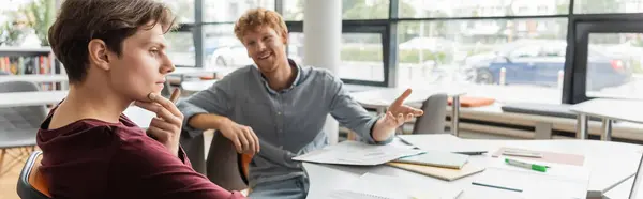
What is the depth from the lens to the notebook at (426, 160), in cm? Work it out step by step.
Opposite edges: (395, 159), (461, 167)
Real size across the line of sight ≈ 20.3 cm
Size in pixels = √((461 - 395)² + (167 - 159)²) = 66 px
Focal length ≈ 520 px
Distance from the camera = focal length · real size / size in pixels = 520 · 20.3 / 66 = 159.9 cm
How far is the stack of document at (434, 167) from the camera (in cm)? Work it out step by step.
Opposite edges: (395, 160), (479, 172)
Real size across the line of sight ≈ 25.3 cm
Size in pixels = √((479 - 395)² + (172 - 160)²) = 85 px
Distance from the camera = focal length · real size / size in pixels = 520 · 25.3 / 85 = 154.8 cm
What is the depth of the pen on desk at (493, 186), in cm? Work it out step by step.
Opposite edges: (471, 182), (523, 191)
Real size across the line of sight ≈ 13.8 cm
Size in pixels = √((523 - 471)² + (191 - 182)²) = 53 px
Distance from the camera = focal length · real size / size in pixels = 520 · 13.8 / 53 = 135.4 cm
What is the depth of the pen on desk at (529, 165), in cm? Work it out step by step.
Opposite edges: (504, 161), (547, 169)
Real size across the line of sight ≈ 13.0 cm
Size in pixels = √((547 - 504)² + (169 - 161)²) = 44 px
Distance from the camera = focal length · real size / size in pixels = 520 · 13.0 / 44 = 153.6 cm
